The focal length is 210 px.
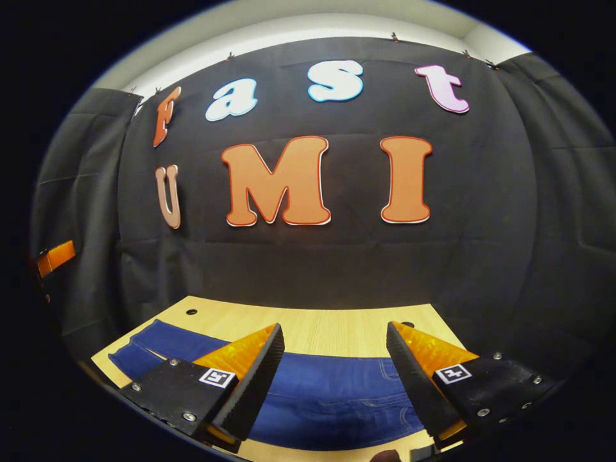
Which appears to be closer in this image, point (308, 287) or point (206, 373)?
point (206, 373)

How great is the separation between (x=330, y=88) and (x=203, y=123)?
50.2 centimetres

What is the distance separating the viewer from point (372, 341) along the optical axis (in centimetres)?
47.0

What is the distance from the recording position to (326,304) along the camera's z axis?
656mm

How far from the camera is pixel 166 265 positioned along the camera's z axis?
73.1cm

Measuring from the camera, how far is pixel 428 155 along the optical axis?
1.635ft

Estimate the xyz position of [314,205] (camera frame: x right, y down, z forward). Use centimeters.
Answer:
(1.7, -8.5, 58.9)

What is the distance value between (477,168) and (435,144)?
0.172 meters

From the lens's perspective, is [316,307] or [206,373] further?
[316,307]

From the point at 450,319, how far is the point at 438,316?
11.2 cm

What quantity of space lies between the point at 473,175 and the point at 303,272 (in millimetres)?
665

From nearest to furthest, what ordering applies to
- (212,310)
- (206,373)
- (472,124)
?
(206,373) < (472,124) < (212,310)

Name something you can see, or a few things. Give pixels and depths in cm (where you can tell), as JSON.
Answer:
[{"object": "table", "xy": [328, 325], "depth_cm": 57.8}, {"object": "jeans", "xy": [328, 398]}, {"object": "booth wall", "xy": [328, 263], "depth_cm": 62.2}]

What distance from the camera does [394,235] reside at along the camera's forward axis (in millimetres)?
567

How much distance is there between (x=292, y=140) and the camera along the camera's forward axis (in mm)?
566

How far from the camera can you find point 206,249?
0.705 m

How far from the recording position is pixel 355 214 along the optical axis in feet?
1.888

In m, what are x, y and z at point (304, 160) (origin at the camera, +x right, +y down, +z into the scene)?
(-0.014, -0.232, 0.568)
